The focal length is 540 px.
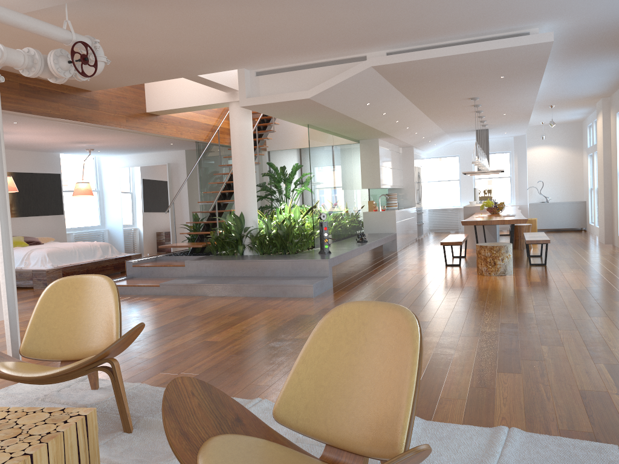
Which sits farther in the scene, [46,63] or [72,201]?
[72,201]

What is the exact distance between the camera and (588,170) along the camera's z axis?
1269 cm

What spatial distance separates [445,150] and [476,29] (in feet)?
33.3

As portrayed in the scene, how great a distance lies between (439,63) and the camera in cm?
580

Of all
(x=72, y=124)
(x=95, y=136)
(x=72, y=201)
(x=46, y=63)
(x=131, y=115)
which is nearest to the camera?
(x=46, y=63)

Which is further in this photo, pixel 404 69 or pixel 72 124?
pixel 72 124

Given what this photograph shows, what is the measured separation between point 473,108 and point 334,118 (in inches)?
112

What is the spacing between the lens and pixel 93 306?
318 cm

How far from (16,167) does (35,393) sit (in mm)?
8129

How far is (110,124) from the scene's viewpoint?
7.41 m

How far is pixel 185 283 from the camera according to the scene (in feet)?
22.2

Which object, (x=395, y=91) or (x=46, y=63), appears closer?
(x=46, y=63)

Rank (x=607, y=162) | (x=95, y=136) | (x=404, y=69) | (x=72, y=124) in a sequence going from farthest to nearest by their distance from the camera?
(x=607, y=162), (x=95, y=136), (x=72, y=124), (x=404, y=69)

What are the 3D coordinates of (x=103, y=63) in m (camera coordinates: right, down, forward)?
(-1.65, -1.35, 4.29)

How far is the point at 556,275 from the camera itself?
267 inches

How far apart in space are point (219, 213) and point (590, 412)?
282 inches

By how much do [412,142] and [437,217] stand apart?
12.8 feet

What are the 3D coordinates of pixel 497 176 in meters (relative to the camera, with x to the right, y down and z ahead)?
(5.22, -1.54, 14.90)

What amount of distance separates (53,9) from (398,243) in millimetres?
7894

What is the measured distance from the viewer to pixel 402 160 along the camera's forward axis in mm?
13020

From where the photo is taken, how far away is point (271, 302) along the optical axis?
5.96m

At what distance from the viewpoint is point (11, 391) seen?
3.42m

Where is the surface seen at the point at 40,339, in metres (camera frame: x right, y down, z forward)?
(-1.53, 0.61, 3.04)
